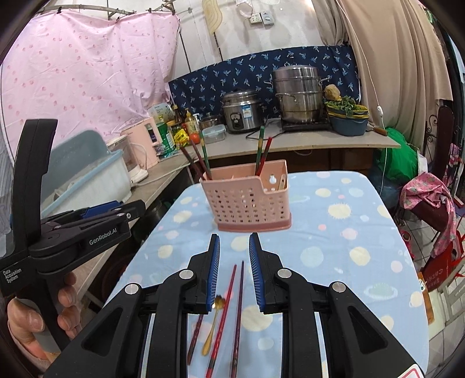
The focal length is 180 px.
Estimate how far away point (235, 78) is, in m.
1.11
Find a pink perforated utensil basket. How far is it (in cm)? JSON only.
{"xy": [246, 202], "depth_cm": 38.2}
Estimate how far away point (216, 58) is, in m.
1.12
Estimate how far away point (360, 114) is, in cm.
63.5
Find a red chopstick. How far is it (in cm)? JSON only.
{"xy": [228, 297], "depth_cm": 29.2}
